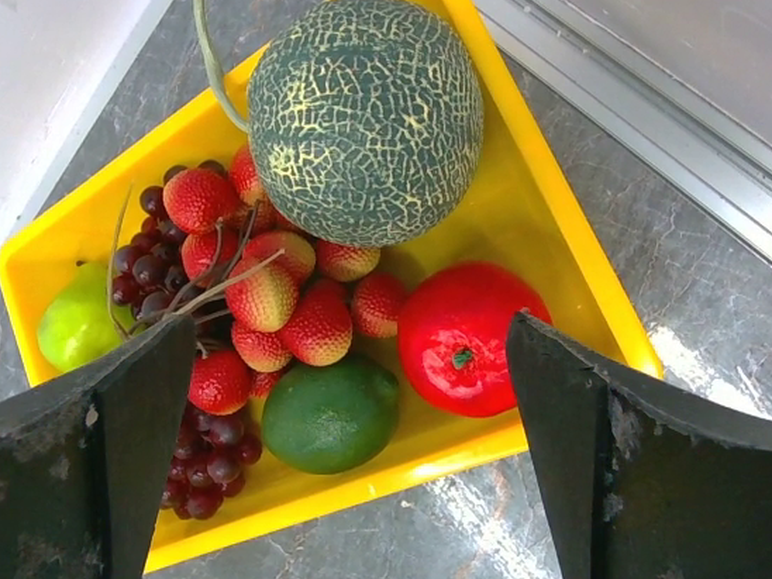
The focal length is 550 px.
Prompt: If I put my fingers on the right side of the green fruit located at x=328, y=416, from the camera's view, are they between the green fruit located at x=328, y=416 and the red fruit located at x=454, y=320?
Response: yes

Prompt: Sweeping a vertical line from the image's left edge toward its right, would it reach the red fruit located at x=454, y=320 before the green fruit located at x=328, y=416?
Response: no

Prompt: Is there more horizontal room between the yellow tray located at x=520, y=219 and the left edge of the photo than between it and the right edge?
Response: yes

